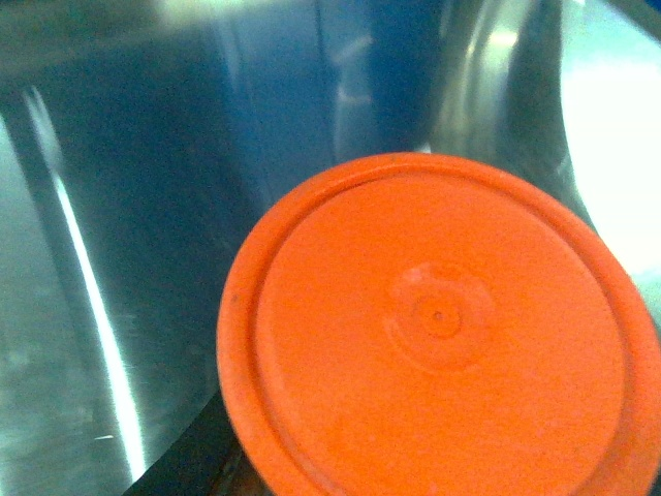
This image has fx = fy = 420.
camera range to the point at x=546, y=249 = 0.065 metres.
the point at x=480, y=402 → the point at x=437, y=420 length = 0.007 metres.
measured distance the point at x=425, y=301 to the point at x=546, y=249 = 0.021 metres.
